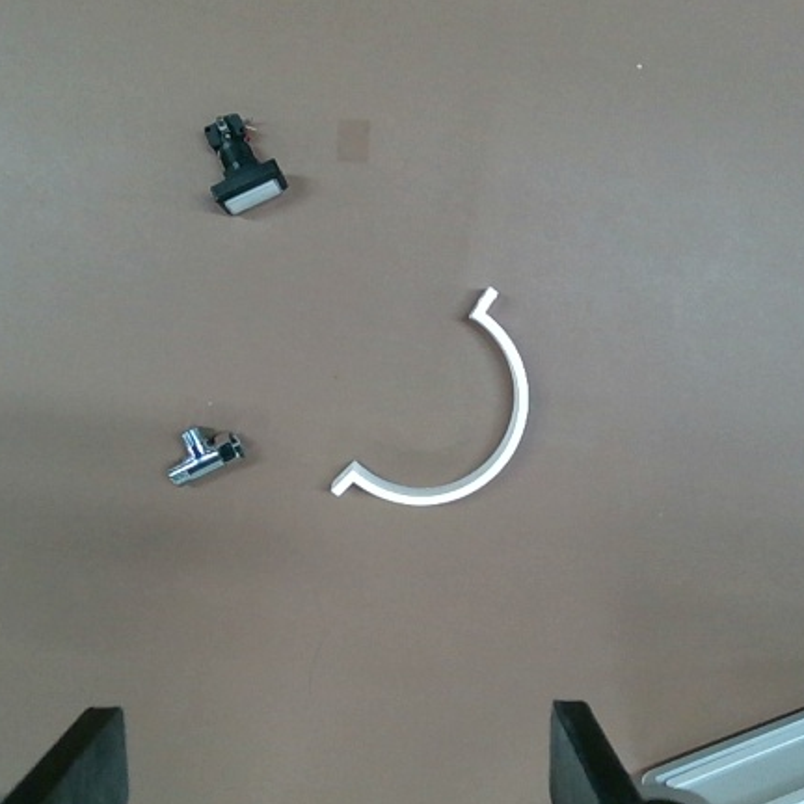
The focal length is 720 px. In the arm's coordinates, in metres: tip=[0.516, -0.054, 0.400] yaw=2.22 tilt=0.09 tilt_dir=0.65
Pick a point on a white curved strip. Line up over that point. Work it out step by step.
White curved strip: pixel (354, 475)
Going straight down, the gripper lands at: (374, 433)
Error right in the image ≈ -0.015 m
Error up in the image ≈ -0.030 m
Image right, in the arm's axes = (cos(yaw), sin(yaw)) = (cos(2.22), sin(2.22)) = (-0.605, 0.797)
Image up, in the arm's axes = (-sin(yaw), cos(yaw)) = (-0.797, -0.605)
Move = error right * image right + error up * image up = -0.015 * (-0.605, 0.797) + (-0.030) * (-0.797, -0.605) = (0.033, 0.006) m
Target = tip + move = (0.516, -0.054) + (0.033, 0.006) = (0.549, -0.048) m
Distance to move = sqrt(0.033^2 + 0.006^2) = 0.034 m
Lined up before moving (within 0.02 m)? 0.034 >= 0.02, so no
